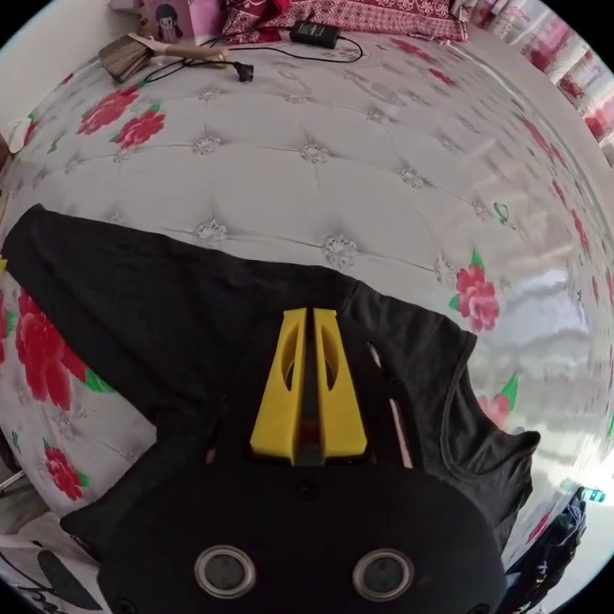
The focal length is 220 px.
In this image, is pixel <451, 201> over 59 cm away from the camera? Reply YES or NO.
NO.
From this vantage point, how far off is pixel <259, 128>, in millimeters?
Approximately 223 mm.
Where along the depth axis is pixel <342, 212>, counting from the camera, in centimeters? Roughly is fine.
It's roughly 22 cm from the lens.
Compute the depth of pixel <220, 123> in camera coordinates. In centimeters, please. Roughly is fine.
I'd estimate 22 cm.
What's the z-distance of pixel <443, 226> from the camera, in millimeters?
The depth is 239 mm.
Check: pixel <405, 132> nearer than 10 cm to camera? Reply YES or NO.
NO.
